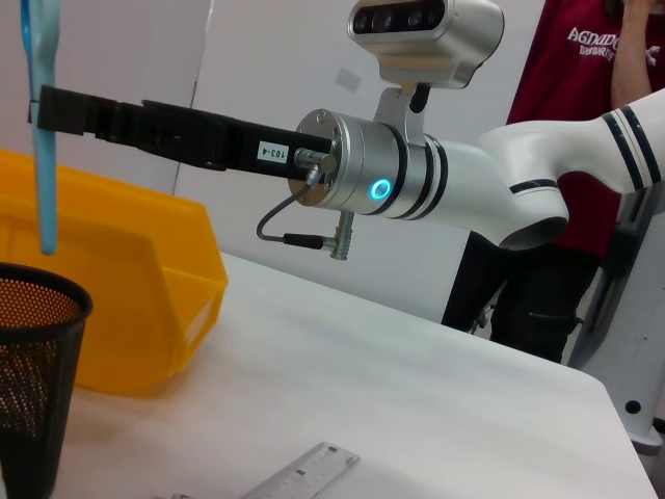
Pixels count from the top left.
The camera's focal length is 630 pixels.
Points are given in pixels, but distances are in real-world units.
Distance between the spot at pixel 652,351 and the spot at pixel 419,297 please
140.3 cm.
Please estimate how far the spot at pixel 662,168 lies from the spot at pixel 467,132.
36.7 cm.
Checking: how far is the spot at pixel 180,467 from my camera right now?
38.1 cm.
